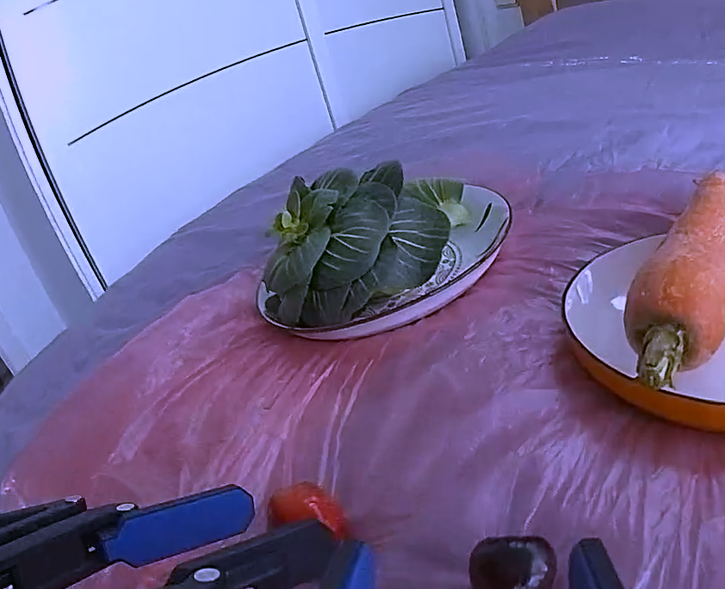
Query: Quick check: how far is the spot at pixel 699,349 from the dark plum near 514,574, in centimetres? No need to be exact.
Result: 12
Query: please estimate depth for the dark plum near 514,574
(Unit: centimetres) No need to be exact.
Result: 14
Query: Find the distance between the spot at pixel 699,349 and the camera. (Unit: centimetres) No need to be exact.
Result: 18
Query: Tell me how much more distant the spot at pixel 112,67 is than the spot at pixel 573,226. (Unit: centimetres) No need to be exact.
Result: 56
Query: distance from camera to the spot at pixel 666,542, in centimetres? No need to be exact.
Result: 14
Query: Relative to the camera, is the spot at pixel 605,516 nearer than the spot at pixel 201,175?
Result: Yes.
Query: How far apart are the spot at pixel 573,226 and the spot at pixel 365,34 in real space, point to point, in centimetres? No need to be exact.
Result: 124
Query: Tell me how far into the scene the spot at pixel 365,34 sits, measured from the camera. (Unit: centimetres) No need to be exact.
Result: 137
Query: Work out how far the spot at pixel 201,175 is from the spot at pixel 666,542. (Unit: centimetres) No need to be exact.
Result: 110
